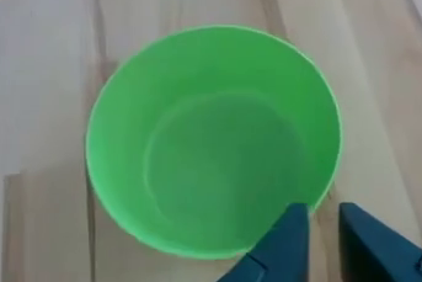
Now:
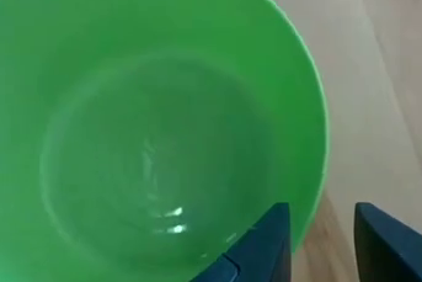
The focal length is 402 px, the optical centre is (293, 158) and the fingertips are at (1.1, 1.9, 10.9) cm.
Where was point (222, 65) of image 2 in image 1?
[270, 99]
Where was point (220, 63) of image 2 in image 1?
[270, 98]
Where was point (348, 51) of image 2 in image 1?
[353, 97]
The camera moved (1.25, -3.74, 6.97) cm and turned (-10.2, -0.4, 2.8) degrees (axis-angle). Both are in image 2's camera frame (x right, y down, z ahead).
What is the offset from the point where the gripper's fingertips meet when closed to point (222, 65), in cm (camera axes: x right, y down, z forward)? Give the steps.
In image 1: (270, 99)
Lens distortion: small
With the camera's turn undone = (270, 99) rotated by (10.2, 0.4, -2.8) degrees = (267, 24)
Disparity in x = 267 - 222 = 45 px
Pixels from centre = 267 - 293 = -26 px
Depth = (focal length * move right - pixels from centre * move ahead) / disparity = (402 * 1.25 - (-26) * 6.97) / 45 = (502.5 - (-181.22)) / 45 = 683.72 / 45 = 15.2 cm
Right of the camera = (x - centre x) * depth / focal length = (222 - 293) * 15.2 / 402 = -2.7 cm
Down from the camera = (y - centre y) * depth / focal length = (65 - 158) * 15.2 / 402 = -3.5 cm
From the fingertips = (right, down, depth) - fingertips = (-2.7, -3.5, 15.2) - (1.1, 1.9, 10.9) = (-3.8, -5.4, 4.3) cm
Would closing now pinch that exact spot? no
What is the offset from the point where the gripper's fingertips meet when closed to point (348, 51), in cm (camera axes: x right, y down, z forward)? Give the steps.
In image 1: (353, 97)
Lens distortion: small
With the camera's turn undone = (353, 97) rotated by (10.2, 0.4, -2.8) degrees = (354, 18)
Disparity in y = 18 - 51 = -33 px
Pixels from centre = 18 - 158 = -140 px
Depth = (focal length * move down - pixels from centre * move ahead) / disparity = (402 * (-3.74) - (-140) * 6.97) / (-33) = (-1503.48 - (-975.8)) / (-33) = -527.68 / (-33) = 16.0 cm
Right of the camera = (x - centre x) * depth / focal length = (348 - 293) * 16.0 / 402 = 2.2 cm
Down from the camera = (y - centre y) * depth / focal length = (51 - 158) * 16.0 / 402 = -4.3 cm
From the fingertips = (right, down, depth) - fingertips = (2.2, -4.3, 16.0) - (1.1, 1.9, 10.9) = (1.1, -6.2, 5.1) cm
Would closing now pinch that exact spot? no
